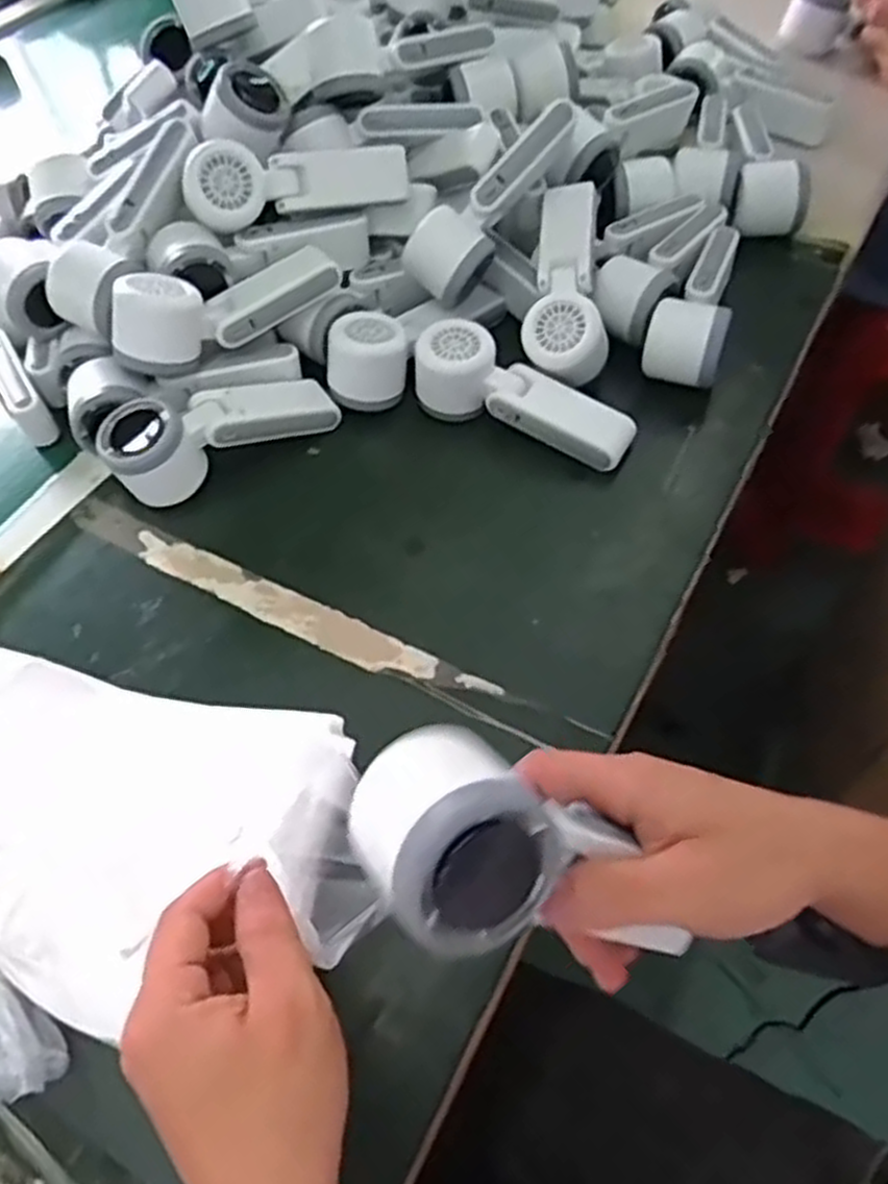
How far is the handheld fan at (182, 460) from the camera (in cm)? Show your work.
Endpoints: (114, 476), (313, 380)
Physical size: about 15.7 cm
Size in pixels = sqrt((313 - 114)^2 + (476 - 380)^2) = 221 px
Focal length: about 830 px
Depth = focal length * physical size / size in pixels = 830 * 15.7 / 221 = 59.0 cm
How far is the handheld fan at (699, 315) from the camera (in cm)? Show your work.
Endpoints: (719, 227), (674, 384)
Physical size: about 12.9 cm
Size in pixels = sqrt((719 - 674)^2 + (384 - 227)^2) = 163 px
Depth = focal length * physical size / size in pixels = 830 * 12.9 / 163 = 65.7 cm
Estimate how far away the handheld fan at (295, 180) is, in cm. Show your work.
Endpoints: (182, 186), (408, 186)
Physical size: about 17.1 cm
Size in pixels = 408 - 182 = 226 px
Depth = focal length * physical size / size in pixels = 830 * 17.1 / 226 = 62.8 cm
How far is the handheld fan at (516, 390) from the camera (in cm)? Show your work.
Endpoints: (414, 345), (616, 469)
Physical size: about 17.3 cm
Size in pixels = sqrt((616 - 414)^2 + (469 - 345)^2) = 237 px
Depth = focal length * physical size / size in pixels = 830 * 17.3 / 237 = 60.6 cm
